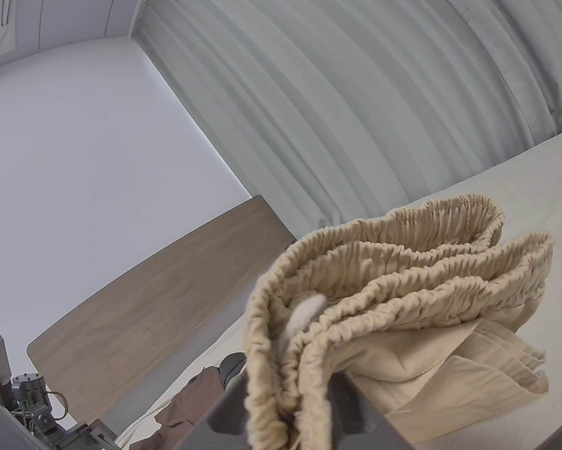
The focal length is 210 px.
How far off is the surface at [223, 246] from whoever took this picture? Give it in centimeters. Approx. 113.6 centimeters
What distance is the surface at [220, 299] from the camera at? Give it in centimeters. Approx. 100.3 centimeters
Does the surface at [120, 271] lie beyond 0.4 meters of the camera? Yes
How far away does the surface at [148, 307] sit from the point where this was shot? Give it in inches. Approx. 31.5 inches
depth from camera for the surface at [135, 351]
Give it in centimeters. Approx. 68.7 centimeters
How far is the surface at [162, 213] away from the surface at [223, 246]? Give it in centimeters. Approx. 38.4 centimeters
